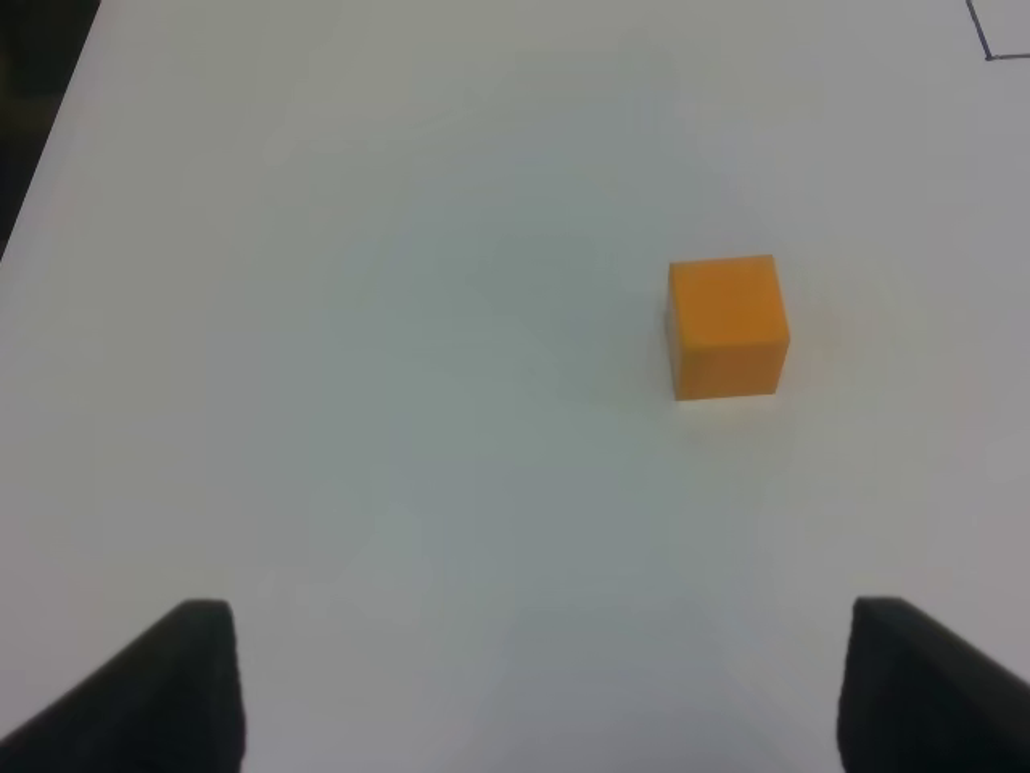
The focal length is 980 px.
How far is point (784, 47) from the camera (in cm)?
49.1
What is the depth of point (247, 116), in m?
0.500
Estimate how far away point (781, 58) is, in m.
0.488
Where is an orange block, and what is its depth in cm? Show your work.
Position in the image: (728, 329)
Endpoints: (721, 260), (733, 395)
Apparent size = sqrt((733 - 721)^2 + (395 - 260)^2) = 136 px
Physical size: about 5.3 cm
Distance = focal length * physical size / apparent size = 980 * 5.3 / 136 = 38.2 cm
